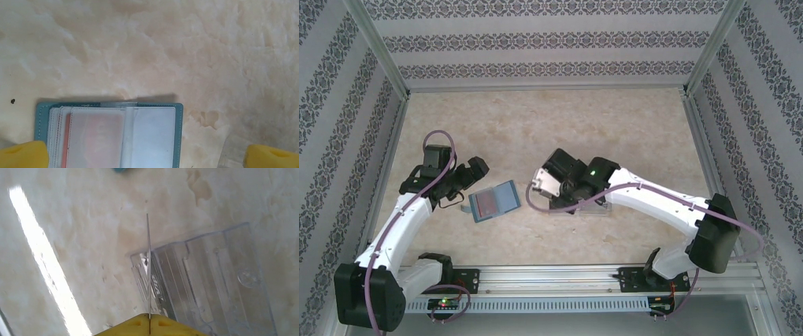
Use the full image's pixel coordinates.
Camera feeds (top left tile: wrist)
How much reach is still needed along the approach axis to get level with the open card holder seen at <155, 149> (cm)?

Looks like 10.0 cm.

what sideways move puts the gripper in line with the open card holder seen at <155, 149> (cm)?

Around 1.1 cm to the right.

